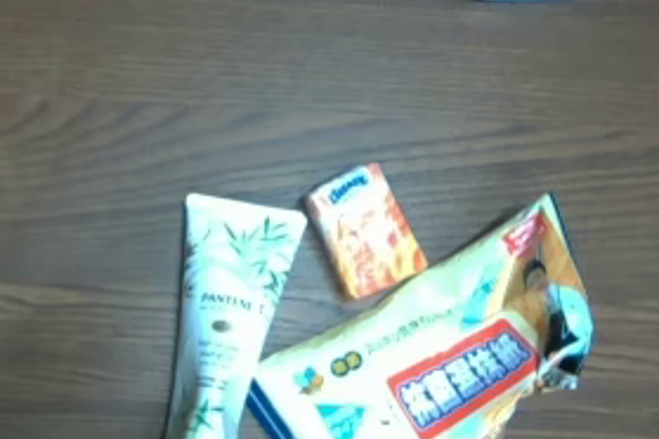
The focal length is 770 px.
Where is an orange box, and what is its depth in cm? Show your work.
Pixel: (355, 211)
Edges: (337, 177), (391, 287)
Apparent size = sqrt((391 - 337)**2 + (287 - 177)**2) = 123 px
Physical size ~ 7.7 cm
Distance from the camera = focal length * physical size / apparent size = 770 * 7.7 / 123 = 48.2 cm
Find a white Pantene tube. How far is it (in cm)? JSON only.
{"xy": [239, 234], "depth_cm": 48.1}
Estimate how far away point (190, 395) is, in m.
0.451
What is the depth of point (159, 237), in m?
0.498
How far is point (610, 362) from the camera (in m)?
0.509
